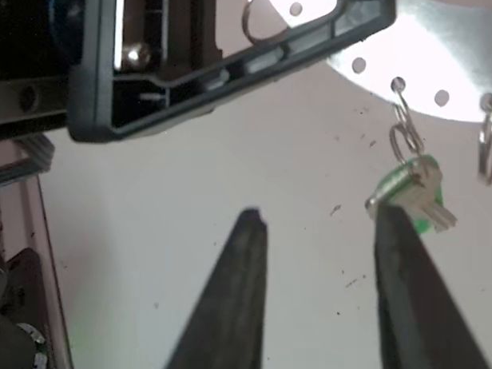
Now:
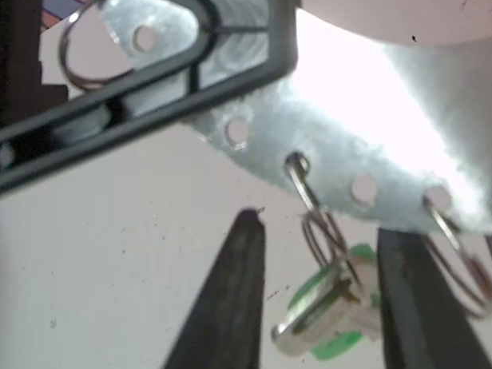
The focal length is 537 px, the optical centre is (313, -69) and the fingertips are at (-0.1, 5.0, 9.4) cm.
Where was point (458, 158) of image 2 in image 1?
out of view
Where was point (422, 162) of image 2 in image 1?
[478, 80]
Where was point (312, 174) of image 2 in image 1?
[406, 90]
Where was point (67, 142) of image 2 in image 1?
[257, 69]
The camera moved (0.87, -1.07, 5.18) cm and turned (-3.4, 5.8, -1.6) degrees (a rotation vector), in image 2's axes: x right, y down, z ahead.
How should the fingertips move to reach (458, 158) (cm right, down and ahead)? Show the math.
Match in image 1: out of view, so can't triangulate
Estimated depth ≈ 8.9 cm
Right of the camera ≈ 2.4 cm
Down from the camera ≈ 3.5 cm
From the fingertips = (right, down, depth) − fingertips = (2.4, 3.5, 8.9) − (-0.1, 5.0, 9.4) = (2.5, -1.5, -0.5) cm
Between the fingers? maybe
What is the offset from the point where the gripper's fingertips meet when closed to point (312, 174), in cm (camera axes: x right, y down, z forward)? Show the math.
Match in image 1: (406, 90)
Lens distortion: small
With the camera's turn undone = (406, 90) rotated by (3.4, -5.8, 1.6) degrees = (346, 56)
Shift in y = 56 − 174 = -118 px
Pixels from centre = 56 − (-69) = 125 px
Depth = (focal length × move down − pixels from centre × move ahead) ÷ shift = (537 × (-1.07) − 125 × 5.18) ÷ (-118) = (-574.59 − 647.5) ÷ (-118) = -1222.09 ÷ (-118) = 10.4 cm
Right of the camera ≈ 0.0 cm
Down from the camera ≈ 4.4 cm
From the fingertips = (right, down, depth) − fingertips = (0.0, 4.4, 10.4) − (-0.1, 5.0, 9.4) = (0.1, -0.6, 1.0) cm
Between the fingers? maybe
